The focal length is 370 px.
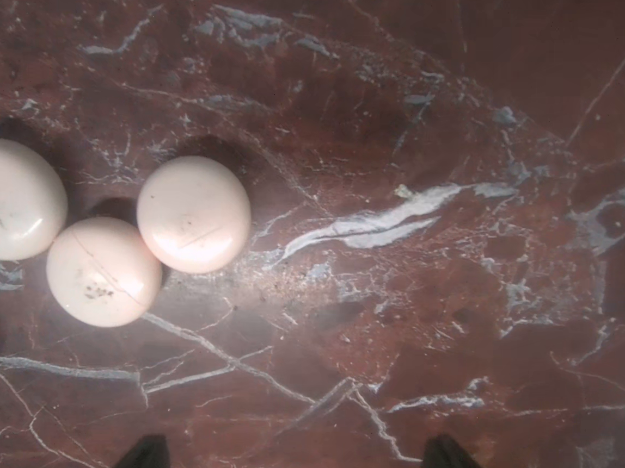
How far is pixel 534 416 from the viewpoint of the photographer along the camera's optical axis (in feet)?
0.761

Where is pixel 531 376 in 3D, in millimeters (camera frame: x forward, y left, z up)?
(223, -129, -79)

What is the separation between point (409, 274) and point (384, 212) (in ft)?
0.116

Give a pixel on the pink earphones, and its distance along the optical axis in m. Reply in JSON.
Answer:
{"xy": [194, 212], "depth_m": 0.153}

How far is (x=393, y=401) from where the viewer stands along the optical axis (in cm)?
21.9

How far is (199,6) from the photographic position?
0.150m

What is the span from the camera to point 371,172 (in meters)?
0.178

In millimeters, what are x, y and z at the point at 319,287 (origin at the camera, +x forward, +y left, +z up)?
(193, -3, -26)

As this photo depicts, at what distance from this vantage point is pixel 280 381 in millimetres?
208

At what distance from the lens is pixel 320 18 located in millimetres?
157

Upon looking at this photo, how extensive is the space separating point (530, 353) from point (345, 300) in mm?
115

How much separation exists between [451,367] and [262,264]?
0.124 meters

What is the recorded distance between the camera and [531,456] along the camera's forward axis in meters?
0.242

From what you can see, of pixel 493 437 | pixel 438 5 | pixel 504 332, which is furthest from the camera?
pixel 493 437

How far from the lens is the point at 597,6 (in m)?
0.167

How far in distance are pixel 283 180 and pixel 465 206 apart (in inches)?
3.60

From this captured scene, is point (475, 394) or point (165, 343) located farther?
point (475, 394)
